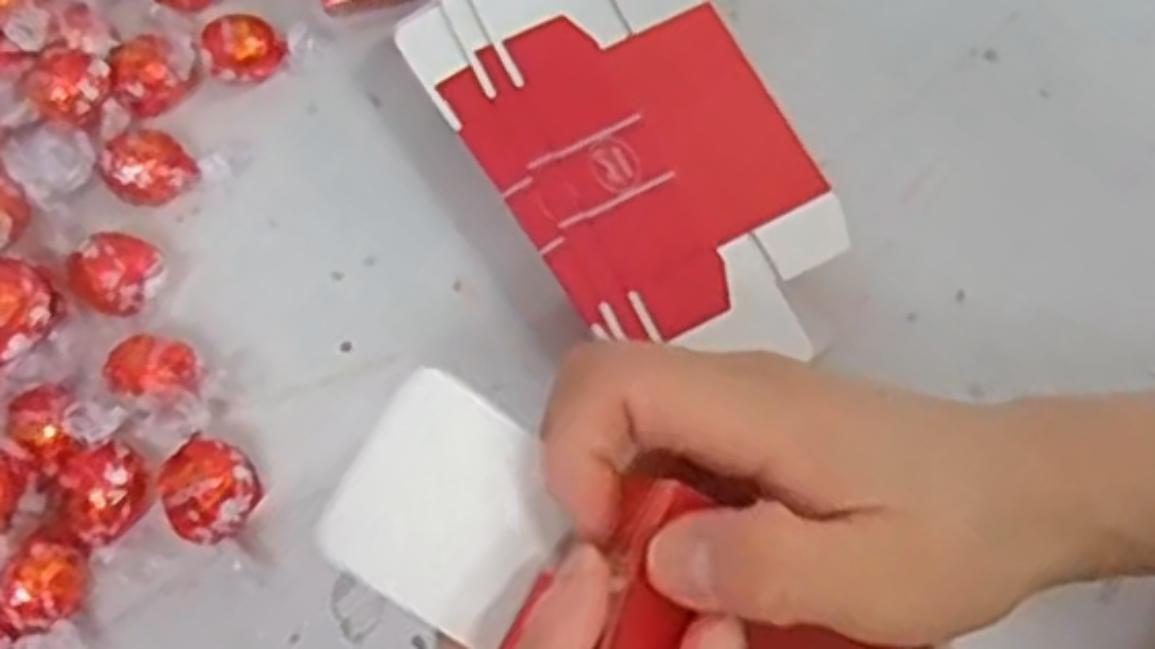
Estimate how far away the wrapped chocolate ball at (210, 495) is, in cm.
38.1
